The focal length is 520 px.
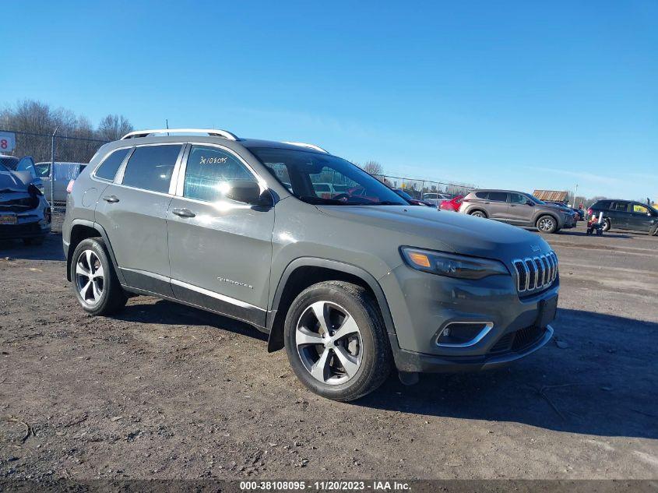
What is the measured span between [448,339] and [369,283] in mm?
598

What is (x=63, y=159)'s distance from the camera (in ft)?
69.5

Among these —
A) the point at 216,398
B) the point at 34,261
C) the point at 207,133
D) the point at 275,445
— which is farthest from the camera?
the point at 34,261

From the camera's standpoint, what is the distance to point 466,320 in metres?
3.16

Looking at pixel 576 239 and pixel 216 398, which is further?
pixel 576 239

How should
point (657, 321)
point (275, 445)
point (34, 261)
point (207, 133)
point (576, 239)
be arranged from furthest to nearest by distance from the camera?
point (576, 239), point (34, 261), point (657, 321), point (207, 133), point (275, 445)

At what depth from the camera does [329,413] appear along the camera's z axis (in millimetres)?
3416

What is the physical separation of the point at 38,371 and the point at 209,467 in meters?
1.96

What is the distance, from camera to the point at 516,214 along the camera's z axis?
74.3 ft

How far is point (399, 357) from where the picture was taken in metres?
3.26

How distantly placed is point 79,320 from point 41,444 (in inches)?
101

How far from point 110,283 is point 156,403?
2.09m

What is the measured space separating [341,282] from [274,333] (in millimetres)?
709

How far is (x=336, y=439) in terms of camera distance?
3.06 m

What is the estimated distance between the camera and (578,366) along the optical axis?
4477 mm

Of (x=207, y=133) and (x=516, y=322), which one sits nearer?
(x=516, y=322)

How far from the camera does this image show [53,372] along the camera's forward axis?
12.7 feet

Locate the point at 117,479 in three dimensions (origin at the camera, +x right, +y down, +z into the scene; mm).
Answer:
(-1030, 1136, 2555)

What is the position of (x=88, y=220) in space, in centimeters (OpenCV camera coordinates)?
(-245, -27, 533)

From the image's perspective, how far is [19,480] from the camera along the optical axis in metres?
2.50

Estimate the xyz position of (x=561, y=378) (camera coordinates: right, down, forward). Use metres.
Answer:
(1.86, 1.05, 4.18)

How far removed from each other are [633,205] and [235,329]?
2644 cm
